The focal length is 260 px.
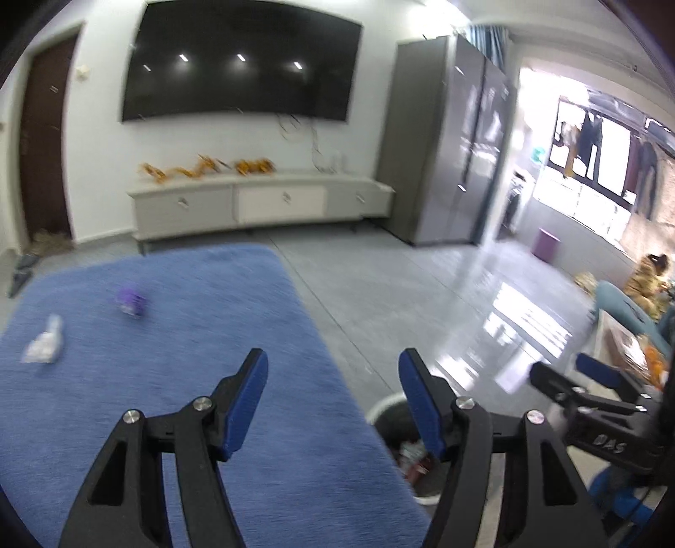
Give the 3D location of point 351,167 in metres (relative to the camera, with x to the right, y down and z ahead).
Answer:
(0.144, -0.963, 1.978)

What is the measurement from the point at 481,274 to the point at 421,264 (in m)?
0.545

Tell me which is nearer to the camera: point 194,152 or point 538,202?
point 194,152

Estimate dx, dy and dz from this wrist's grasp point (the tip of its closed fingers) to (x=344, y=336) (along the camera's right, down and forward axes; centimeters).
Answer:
(4.1, 17.4, 89.1)

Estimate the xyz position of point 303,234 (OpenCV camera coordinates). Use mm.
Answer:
(-212, -356, 1816)

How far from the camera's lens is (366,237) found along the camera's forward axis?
6.402 ft

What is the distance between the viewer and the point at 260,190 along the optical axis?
1449mm

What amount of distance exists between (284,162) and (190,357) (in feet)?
5.683

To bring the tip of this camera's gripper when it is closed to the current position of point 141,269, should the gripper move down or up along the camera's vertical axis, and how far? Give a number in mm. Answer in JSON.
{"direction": "up", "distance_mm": 61}

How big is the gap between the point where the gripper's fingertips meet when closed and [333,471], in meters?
0.143

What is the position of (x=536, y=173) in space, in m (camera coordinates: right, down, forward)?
(2.874, -1.562, 2.572)

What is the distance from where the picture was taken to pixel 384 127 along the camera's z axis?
1870mm

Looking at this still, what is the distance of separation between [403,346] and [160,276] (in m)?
0.913

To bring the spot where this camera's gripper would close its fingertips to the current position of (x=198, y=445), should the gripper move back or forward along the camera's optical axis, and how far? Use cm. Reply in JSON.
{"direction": "back", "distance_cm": 7.6}

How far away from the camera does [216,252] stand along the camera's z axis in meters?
0.462

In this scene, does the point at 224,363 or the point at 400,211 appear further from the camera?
the point at 400,211

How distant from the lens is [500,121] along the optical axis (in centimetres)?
162.4

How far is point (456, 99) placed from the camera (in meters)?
1.317

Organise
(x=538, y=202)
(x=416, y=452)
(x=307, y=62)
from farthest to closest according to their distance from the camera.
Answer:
(x=538, y=202) > (x=307, y=62) > (x=416, y=452)

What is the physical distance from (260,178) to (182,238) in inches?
25.03

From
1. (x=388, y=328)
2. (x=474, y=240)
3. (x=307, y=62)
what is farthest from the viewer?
(x=474, y=240)

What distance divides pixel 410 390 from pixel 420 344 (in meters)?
1.031

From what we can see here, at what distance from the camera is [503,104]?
152.6 cm

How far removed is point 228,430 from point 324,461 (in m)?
0.174

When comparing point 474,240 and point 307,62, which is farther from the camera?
point 474,240

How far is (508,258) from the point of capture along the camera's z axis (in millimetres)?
2268

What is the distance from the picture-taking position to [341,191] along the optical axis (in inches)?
68.09
